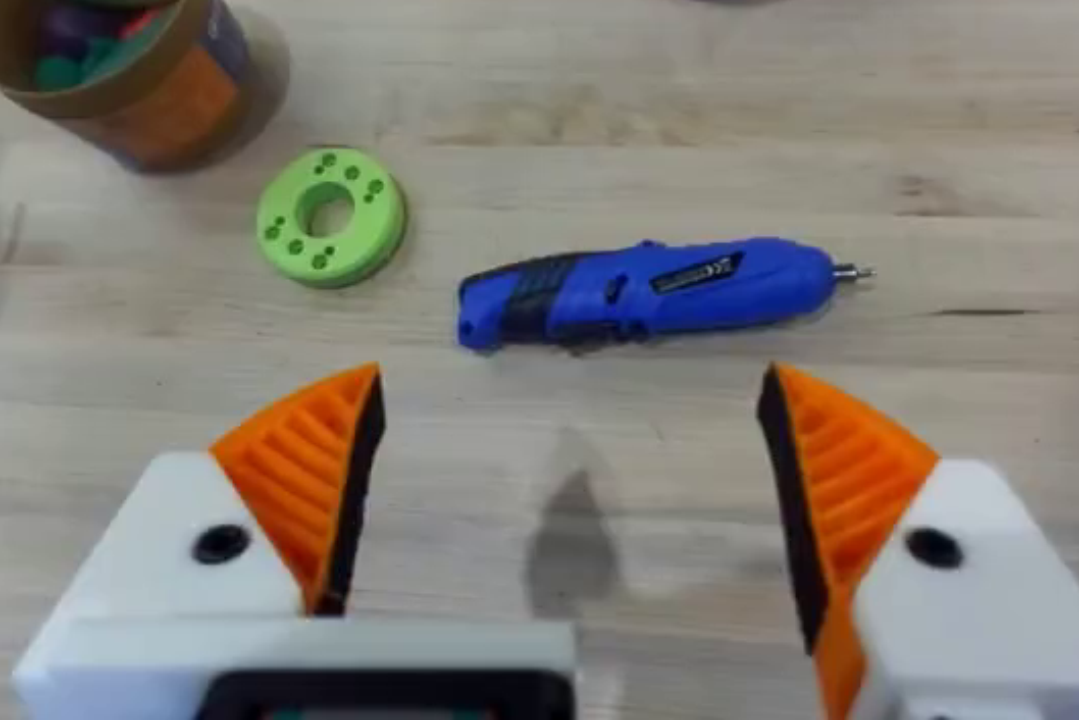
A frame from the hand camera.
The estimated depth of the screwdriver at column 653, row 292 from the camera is 39.0 cm.
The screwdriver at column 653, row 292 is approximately 5.2 cm in width.
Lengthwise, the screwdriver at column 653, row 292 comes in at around 22.4 cm.
